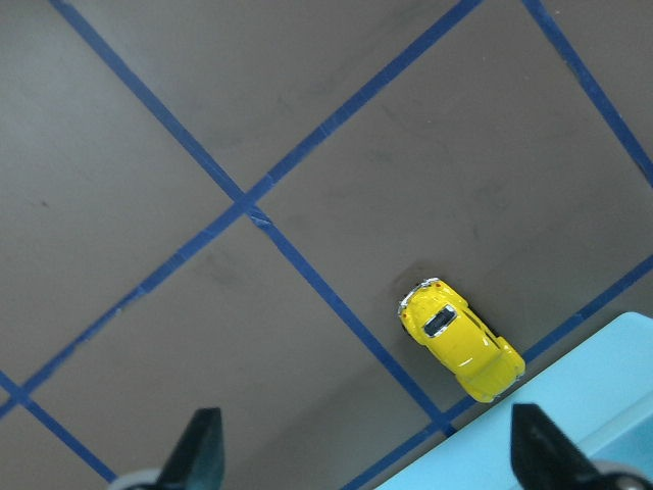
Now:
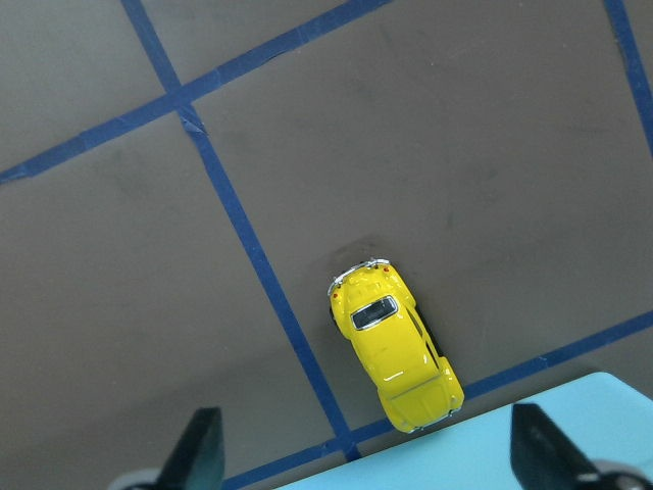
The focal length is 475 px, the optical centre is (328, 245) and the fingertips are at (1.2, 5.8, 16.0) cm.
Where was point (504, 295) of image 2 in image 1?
[534, 276]
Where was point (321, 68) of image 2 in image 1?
[346, 150]
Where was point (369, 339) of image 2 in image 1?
[441, 341]
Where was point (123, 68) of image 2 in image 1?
[198, 194]
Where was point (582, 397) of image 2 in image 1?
[617, 338]
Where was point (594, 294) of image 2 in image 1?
[604, 254]
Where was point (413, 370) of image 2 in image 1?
[480, 354]
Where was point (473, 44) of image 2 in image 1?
[456, 97]
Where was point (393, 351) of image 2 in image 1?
[461, 345]
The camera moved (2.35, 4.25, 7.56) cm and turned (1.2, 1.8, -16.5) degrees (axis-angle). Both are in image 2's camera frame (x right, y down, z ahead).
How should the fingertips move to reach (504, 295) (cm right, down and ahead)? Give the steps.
In image 1: (534, 276)
Lens distortion: small
With the camera's turn undone = (534, 276) rotated by (-1.2, -1.8, 16.5) degrees = (499, 340)
Parallax in y = 340 - 295 = 45 px
Pixels from centre = 340 - 245 = 95 px
Depth = (focal length * move down - pixels from centre * move ahead) / parallax = (475 * 4.25 - 95 * 7.56) / 45 = (2018.75 - 718.2) / 45 = 1300.55 / 45 = 28.9 cm
Right of the camera = (x - centre x) * depth / focal length = (504 - 328) * 28.9 / 475 = 10.7 cm
Down from the camera = (y - centre y) * depth / focal length = (295 - 245) * 28.9 / 475 = 3.0 cm
From the fingertips = (right, down, depth) - fingertips = (10.7, 3.0, 28.9) - (1.2, 5.8, 16.0) = (9.5, -2.8, 12.9) cm
If I closed now, would that point be between the fingertips? no
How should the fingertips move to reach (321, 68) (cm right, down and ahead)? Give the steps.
In image 1: (346, 150)
Lens distortion: small
With the camera's turn undone = (346, 150) rotated by (-1.2, -1.8, 16.5) degrees = (356, 167)
Parallax in y = 167 - 68 = 99 px
Pixels from centre = 167 - 245 = -78 px
Depth = (focal length * move down - pixels from centre * move ahead) / parallax = (475 * 4.25 - (-78) * 7.56) / 99 = (2018.75 - (-589.68)) / 99 = 2608.43 / 99 = 26.3 cm
Right of the camera = (x - centre x) * depth / focal length = (321 - 328) * 26.3 / 475 = -0.4 cm
Down from the camera = (y - centre y) * depth / focal length = (68 - 245) * 26.3 / 475 = -9.8 cm
From the fingertips = (right, down, depth) - fingertips = (-0.4, -9.8, 26.3) - (1.2, 5.8, 16.0) = (-1.6, -15.6, 10.3) cm
If I closed now, would that point be between the fingertips? no
